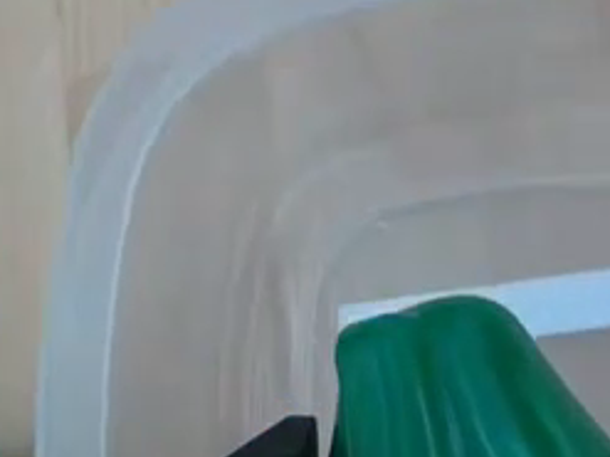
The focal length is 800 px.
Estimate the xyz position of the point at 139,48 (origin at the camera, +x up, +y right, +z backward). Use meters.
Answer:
(0.031, -0.028, -0.149)

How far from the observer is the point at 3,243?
200mm

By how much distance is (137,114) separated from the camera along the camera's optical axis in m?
0.148

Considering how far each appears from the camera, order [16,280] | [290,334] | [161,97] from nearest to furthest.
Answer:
[161,97], [290,334], [16,280]

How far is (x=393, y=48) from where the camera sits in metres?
0.182

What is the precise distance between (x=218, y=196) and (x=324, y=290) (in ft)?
0.109

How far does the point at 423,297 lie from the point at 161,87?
6.6cm

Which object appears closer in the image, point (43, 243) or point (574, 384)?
point (574, 384)

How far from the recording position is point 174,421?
17.5cm

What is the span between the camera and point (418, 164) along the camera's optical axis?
0.582 feet

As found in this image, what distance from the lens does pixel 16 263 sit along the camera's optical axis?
198mm

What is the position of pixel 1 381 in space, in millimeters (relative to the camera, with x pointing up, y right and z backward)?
(-35, -68, -189)

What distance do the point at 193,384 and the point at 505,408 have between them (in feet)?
0.328

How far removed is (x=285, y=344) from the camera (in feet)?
0.568

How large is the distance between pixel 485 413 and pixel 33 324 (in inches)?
5.19

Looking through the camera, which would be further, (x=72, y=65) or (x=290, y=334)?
(x=72, y=65)

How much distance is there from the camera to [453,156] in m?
0.177

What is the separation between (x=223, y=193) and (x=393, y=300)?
46mm

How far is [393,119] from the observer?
18.0 centimetres

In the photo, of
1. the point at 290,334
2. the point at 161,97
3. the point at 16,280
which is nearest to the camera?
the point at 161,97

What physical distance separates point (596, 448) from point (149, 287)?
4.74 inches

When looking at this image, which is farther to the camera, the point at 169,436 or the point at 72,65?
the point at 72,65

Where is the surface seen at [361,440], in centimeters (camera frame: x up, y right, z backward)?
(-2.5, 0.7, -9.2)
